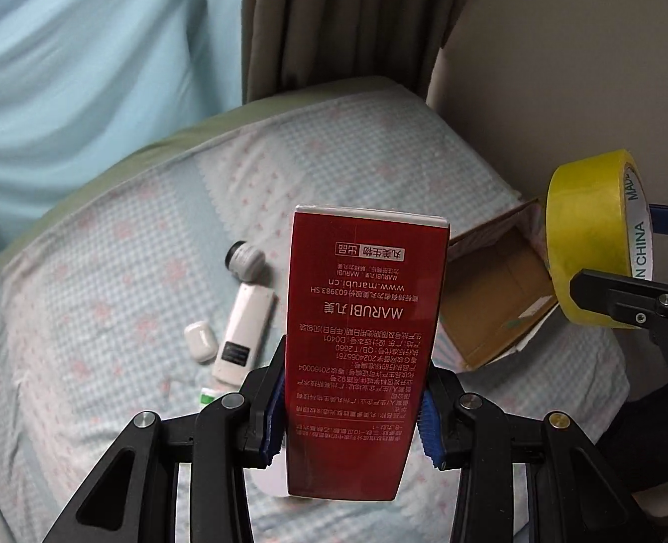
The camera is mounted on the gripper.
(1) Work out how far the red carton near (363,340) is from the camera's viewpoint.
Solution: Roughly 8.3 centimeters
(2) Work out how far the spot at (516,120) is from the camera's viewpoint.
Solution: Roughly 63.9 centimeters
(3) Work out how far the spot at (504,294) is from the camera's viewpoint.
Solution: Roughly 48.4 centimeters
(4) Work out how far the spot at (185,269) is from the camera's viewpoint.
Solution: Roughly 48.6 centimeters
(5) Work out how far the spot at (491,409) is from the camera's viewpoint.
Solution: Roughly 6.7 centimeters
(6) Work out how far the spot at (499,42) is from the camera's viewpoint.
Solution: Roughly 52.8 centimeters
